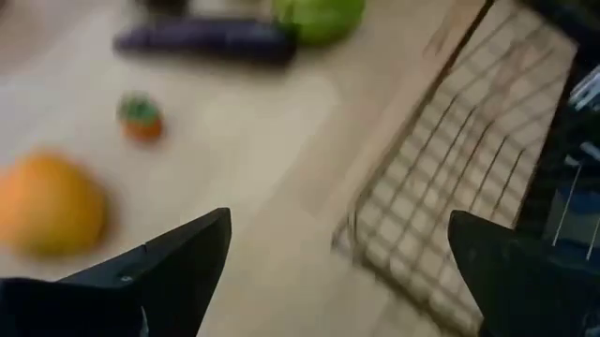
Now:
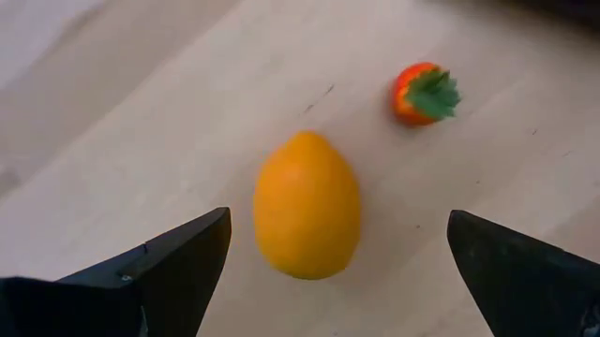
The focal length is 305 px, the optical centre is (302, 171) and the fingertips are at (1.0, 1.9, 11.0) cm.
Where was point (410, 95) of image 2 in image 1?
[122, 117]
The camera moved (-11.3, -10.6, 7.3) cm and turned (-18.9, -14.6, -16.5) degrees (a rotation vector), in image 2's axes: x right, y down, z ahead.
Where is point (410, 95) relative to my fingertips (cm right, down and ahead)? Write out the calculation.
Match in image 1: (122, 117)
Lens distortion: small
Without the rotation = (122, 117) rotated by (18.9, 14.6, 16.5) degrees = (234, -26)
Disparity in x = 234 - 410 = -176 px
Pixels from centre = 234 - 302 = -68 px
Depth = (focal length * move right - pixels from centre * move ahead) / disparity = (305 * (-11.3) - (-68) * 7.3) / (-176) = (-3446.5 - (-496.4)) / (-176) = -2950.1 / (-176) = 16.8 cm
Right of the camera = (x - centre x) * depth / focal length = (410 - 302) * 16.8 / 305 = 5.9 cm
Down from the camera = (y - centre y) * depth / focal length = (95 - 171) * 16.8 / 305 = -4.2 cm
From the fingertips = (right, down, depth) - fingertips = (5.9, -4.2, 16.8) - (1.0, 1.9, 11.0) = (4.9, -6.1, 5.8) cm
Between the fingers? no
